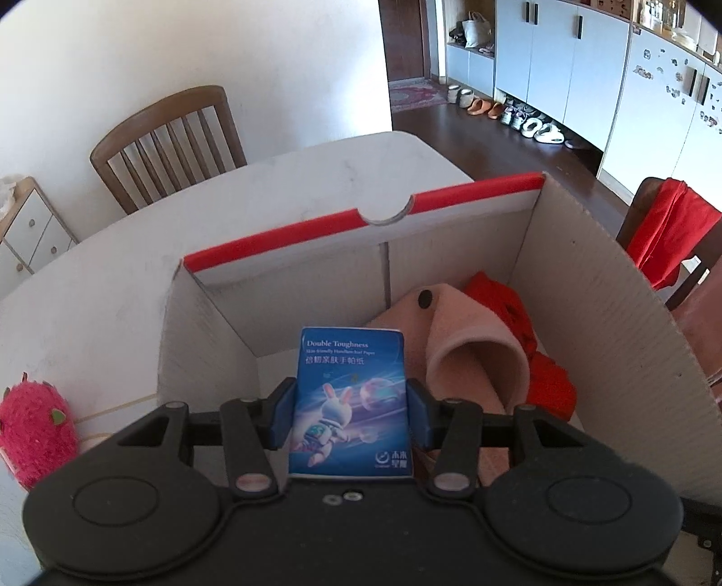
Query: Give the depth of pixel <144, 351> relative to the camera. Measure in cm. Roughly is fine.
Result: About 26 cm.
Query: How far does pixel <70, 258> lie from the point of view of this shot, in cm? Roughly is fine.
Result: About 36 cm.
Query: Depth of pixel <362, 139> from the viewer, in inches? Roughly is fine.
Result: About 16 in.
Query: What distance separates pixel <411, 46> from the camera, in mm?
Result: About 2157 mm.
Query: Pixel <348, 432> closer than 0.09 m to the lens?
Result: No.
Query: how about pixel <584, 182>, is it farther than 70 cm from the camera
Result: Yes.
